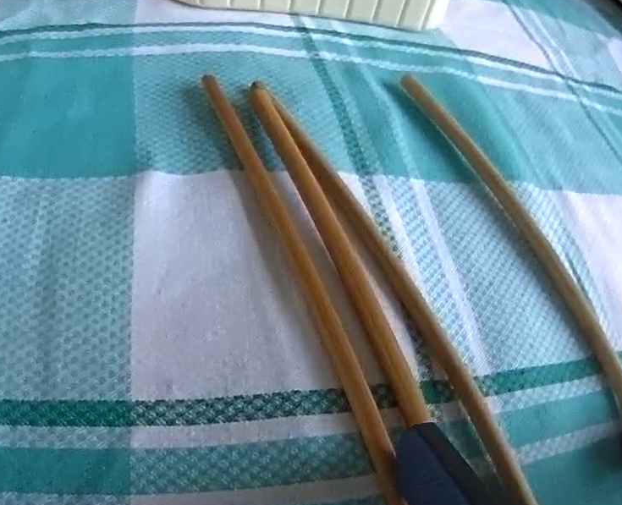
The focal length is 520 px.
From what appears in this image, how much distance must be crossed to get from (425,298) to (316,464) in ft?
0.192

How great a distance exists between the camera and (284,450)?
0.117 m

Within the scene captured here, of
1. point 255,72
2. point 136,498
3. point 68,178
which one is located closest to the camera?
point 136,498

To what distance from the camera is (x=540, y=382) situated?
0.492ft

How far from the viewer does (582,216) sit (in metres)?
0.207

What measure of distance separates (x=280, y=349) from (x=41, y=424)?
6.3 cm

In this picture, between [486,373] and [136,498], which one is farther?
[486,373]

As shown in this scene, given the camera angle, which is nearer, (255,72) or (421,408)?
(421,408)

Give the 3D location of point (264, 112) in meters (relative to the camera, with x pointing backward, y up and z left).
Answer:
(-0.182, 0.050, 0.015)

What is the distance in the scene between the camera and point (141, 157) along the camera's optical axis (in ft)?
0.532

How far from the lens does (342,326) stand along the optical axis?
13.7 cm

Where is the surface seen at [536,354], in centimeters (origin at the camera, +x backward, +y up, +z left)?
(-15.6, -3.1, -7.4)

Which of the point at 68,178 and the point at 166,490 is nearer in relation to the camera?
the point at 166,490

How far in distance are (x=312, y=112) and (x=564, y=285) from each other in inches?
4.46

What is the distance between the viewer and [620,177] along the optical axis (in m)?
0.240

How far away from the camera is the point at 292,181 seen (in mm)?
168

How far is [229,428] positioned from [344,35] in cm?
19.6

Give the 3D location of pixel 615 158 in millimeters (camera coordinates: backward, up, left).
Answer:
(-250, 51, -171)

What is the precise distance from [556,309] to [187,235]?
12.8 centimetres

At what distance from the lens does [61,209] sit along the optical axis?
0.143 meters

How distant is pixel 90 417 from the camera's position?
0.358 ft

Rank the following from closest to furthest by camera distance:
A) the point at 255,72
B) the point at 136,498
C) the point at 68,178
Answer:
1. the point at 136,498
2. the point at 68,178
3. the point at 255,72

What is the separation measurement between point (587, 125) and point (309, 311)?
0.714 feet
